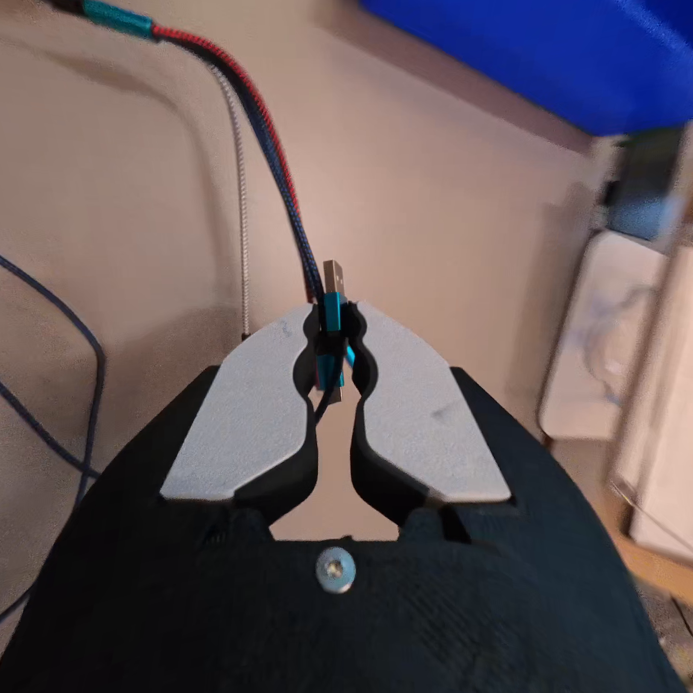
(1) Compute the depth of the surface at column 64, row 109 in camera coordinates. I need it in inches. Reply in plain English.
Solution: Depth: 6.8 inches.
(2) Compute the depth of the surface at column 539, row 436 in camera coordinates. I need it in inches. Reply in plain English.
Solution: Depth: 15.7 inches.
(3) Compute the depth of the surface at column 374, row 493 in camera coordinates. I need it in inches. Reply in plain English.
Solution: Depth: 3.0 inches.
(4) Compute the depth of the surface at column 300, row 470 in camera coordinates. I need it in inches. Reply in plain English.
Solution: Depth: 2.8 inches.
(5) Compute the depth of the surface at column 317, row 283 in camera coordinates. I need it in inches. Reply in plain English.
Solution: Depth: 5.4 inches.
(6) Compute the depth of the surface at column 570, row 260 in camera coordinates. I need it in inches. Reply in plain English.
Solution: Depth: 13.9 inches.
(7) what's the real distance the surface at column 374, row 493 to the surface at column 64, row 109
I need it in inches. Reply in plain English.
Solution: They're about 9.6 inches apart.
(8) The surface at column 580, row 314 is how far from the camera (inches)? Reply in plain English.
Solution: About 14.6 inches.
